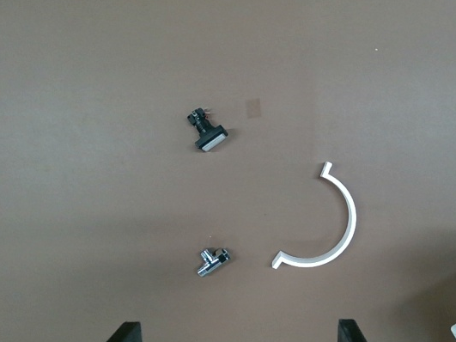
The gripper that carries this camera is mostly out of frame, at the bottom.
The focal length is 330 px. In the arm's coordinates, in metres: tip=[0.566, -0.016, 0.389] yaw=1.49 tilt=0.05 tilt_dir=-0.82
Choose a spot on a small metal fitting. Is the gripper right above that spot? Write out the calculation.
Small metal fitting: pixel (217, 258)
Going straight down, the gripper lands at: (264, 210)
Gap right in the image ≈ -0.079 m
Gap up in the image ≈ -0.077 m
Image right, in the arm's axes = (cos(yaw), sin(yaw)) = (cos(1.49), sin(1.49)) = (0.081, 0.997)
Image up, in the arm's axes = (-sin(yaw), cos(yaw)) = (-0.997, 0.081)
Move = gap right × image right + gap up × image up = -0.079 × (0.081, 0.997) + (-0.077) × (-0.997, 0.081) = (0.070, -0.085) m
New position = tip + move = (0.566, -0.016) + (0.070, -0.085) = (0.636, -0.101) m
Distance to move = √(0.070² + (-0.085)²) = 0.110 m
Lined up (within 0.02 m)? 0.110 ≥ 0.02, so no
